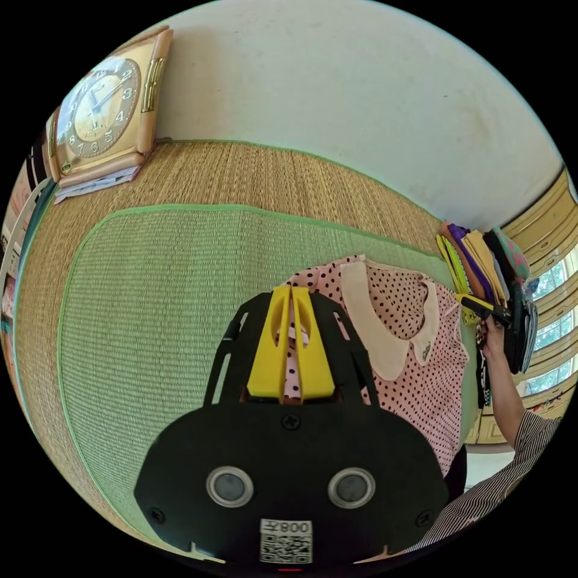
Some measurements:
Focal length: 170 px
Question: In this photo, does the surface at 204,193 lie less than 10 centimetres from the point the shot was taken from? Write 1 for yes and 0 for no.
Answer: 0

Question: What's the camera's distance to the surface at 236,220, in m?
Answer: around 0.235 metres

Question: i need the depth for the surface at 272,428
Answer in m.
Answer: around 0.045 metres

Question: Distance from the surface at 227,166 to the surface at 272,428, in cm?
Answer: around 39.5 centimetres

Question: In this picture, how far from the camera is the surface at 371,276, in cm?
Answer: around 29.5 centimetres

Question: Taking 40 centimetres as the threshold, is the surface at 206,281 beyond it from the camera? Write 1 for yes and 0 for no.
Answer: 0

